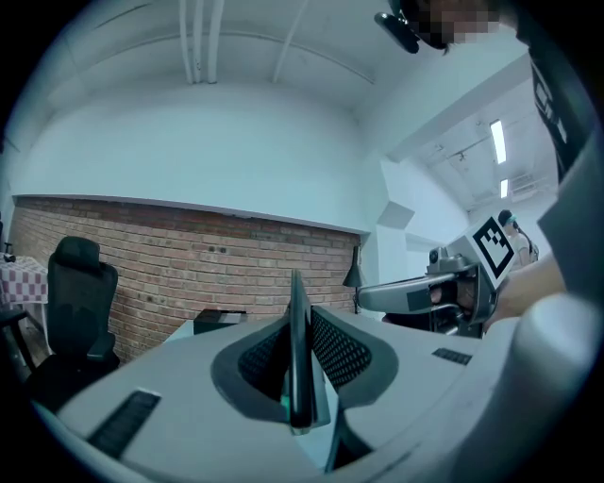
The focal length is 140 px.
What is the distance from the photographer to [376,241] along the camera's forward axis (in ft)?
3.27

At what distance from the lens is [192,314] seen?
0.63 metres

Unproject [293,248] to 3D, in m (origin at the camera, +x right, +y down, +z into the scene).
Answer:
(-0.057, 0.057, 0.935)

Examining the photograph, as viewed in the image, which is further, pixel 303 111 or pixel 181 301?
pixel 303 111

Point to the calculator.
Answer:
(298, 358)

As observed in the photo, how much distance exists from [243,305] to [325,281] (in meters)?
0.56

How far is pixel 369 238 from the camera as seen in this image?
1.06 meters

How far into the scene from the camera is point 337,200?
98.8 centimetres

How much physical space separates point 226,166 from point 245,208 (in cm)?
30.4

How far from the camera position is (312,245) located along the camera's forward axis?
993 mm

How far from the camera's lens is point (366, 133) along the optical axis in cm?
123.4

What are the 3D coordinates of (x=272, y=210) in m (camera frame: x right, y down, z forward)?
(-0.168, -0.168, 0.792)

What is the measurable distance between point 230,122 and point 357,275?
134.1cm

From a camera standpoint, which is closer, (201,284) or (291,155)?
(201,284)

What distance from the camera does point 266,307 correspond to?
80.0cm

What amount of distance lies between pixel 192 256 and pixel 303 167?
36.09 inches

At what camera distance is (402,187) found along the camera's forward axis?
3.329 ft

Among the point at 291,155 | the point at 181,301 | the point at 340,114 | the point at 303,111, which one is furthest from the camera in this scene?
the point at 340,114
